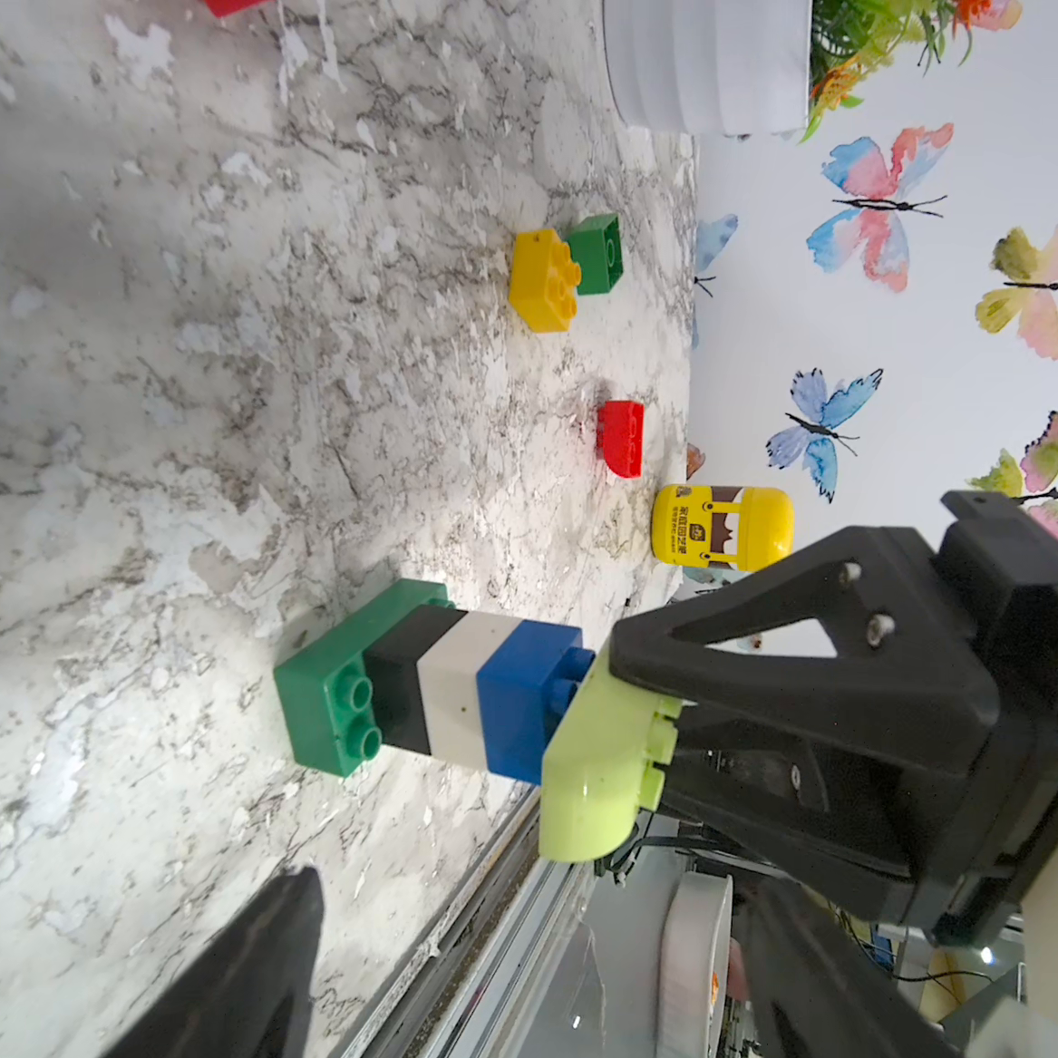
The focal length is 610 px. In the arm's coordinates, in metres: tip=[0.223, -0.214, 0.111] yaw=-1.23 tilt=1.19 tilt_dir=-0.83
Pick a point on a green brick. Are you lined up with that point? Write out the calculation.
Green brick: pixel (323, 677)
Spot straight below the gripper: (116, 781)
Error right in the picture ≈ 0.045 m
Error up in the picture ≈ 0.011 m
Picture right, in the arm's axes = (cos(yaw), sin(yaw)) = (cos(-1.23), sin(-1.23)) = (0.334, -0.942)
Picture up, in the arm's axes = (-sin(yaw), cos(yaw)) = (0.942, 0.334)
Move = error right * picture right + error up * picture up = 0.045 * (0.334, -0.942) + 0.011 * (0.942, 0.334) = (0.025, -0.039) m
Goal = tip + move = (0.223, -0.214) + (0.025, -0.039) = (0.248, -0.253) m
Distance to move = sqrt(0.025^2 + (-0.039)^2) = 0.046 m
Lined up (within 0.02 m)? 0.046 >= 0.02, so no
